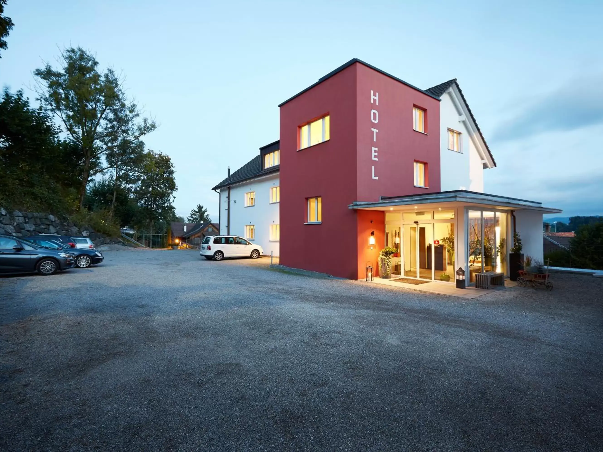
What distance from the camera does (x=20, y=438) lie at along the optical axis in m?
2.40

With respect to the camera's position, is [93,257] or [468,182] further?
[468,182]

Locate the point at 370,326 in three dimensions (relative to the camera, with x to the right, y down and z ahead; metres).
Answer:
(1.27, 1.87, 5.66)

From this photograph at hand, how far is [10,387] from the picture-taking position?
324cm

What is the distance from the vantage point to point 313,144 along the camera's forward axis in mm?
14152

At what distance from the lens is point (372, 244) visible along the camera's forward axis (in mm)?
12081

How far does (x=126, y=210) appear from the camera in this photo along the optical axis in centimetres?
3702

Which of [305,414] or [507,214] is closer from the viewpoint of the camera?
[305,414]

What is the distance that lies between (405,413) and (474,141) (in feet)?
69.6

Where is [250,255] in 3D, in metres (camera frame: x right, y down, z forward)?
(-3.42, 2.00, 20.46)

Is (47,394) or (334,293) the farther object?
(334,293)

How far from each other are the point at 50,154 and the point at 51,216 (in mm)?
4316

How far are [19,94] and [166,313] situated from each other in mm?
21636

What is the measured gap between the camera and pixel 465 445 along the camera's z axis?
245 cm

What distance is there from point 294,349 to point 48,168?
2454 cm

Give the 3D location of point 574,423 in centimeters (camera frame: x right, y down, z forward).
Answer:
(247, 179, 280)

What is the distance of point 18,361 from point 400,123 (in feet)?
45.9

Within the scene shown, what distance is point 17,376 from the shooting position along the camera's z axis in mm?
3476

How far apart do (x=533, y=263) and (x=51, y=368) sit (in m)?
15.5

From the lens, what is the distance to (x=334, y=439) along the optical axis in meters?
2.48

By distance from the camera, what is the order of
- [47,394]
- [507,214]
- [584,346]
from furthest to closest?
[507,214], [584,346], [47,394]

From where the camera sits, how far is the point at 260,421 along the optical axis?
8.82 feet

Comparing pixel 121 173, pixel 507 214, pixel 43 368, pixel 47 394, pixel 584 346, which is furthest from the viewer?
pixel 121 173
